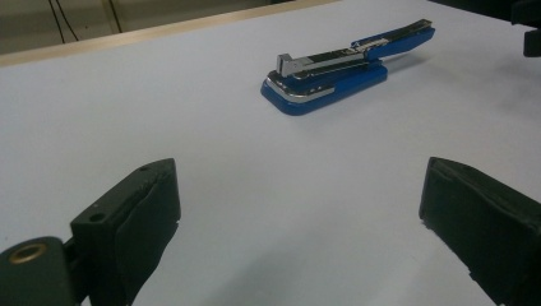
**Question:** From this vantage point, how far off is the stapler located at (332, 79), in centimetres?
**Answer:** about 26.4 cm

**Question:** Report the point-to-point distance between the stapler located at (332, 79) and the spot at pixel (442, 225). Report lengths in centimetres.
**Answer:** about 20.1 cm

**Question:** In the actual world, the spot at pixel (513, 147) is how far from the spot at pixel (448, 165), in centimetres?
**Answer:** about 20.3 cm

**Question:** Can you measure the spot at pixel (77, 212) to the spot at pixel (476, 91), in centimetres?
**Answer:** about 36.7 cm

